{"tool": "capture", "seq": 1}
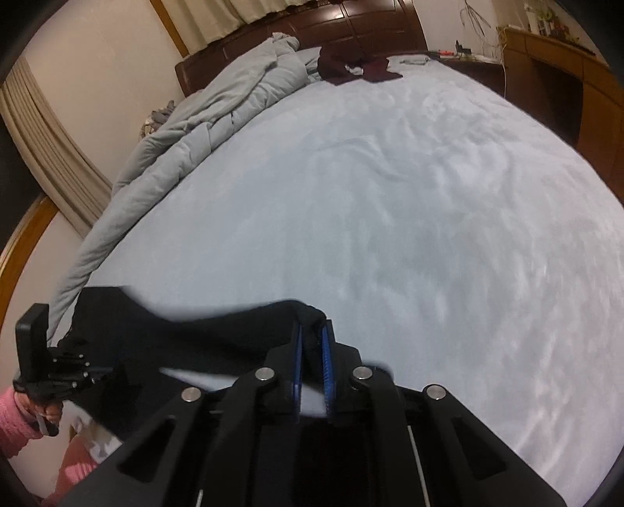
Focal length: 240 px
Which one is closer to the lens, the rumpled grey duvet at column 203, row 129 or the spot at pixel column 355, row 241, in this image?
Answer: spot at pixel column 355, row 241
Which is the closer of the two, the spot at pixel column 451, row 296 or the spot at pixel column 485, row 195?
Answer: spot at pixel column 451, row 296
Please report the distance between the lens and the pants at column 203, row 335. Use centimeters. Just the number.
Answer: 25.4
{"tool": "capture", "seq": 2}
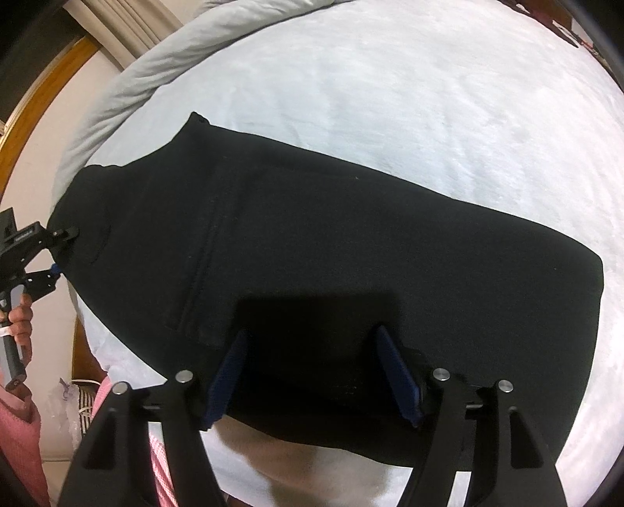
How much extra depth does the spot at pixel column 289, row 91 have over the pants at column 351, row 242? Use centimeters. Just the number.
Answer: 8.1
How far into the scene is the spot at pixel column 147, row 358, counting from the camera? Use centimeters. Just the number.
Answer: 14.3
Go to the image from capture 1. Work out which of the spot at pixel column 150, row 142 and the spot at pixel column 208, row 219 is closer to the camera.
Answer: spot at pixel column 208, row 219
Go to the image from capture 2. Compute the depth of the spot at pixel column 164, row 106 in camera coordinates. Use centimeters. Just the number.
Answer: 31.5
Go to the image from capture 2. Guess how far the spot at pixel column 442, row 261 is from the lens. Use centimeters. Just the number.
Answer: 12.5
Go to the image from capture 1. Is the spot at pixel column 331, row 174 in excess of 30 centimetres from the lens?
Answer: yes
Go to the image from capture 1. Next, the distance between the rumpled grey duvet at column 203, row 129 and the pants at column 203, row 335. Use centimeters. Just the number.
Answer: 83.4
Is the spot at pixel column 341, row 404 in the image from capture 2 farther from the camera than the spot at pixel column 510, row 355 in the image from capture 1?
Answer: no
